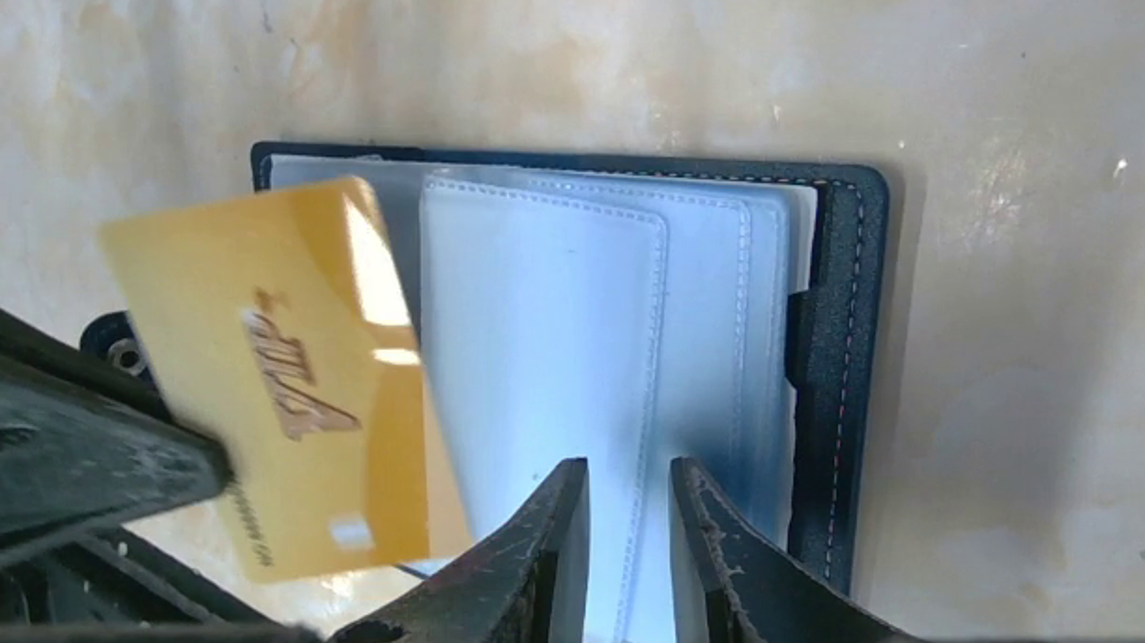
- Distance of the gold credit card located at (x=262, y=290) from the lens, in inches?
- The gold credit card located at (x=262, y=290) lies at roughly 6.3 inches from the camera.
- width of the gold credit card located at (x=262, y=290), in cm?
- The gold credit card located at (x=262, y=290) has a width of 5.3 centimetres.
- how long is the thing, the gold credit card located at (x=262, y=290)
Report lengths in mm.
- The overall length of the gold credit card located at (x=262, y=290) works out to 85 millimetres.
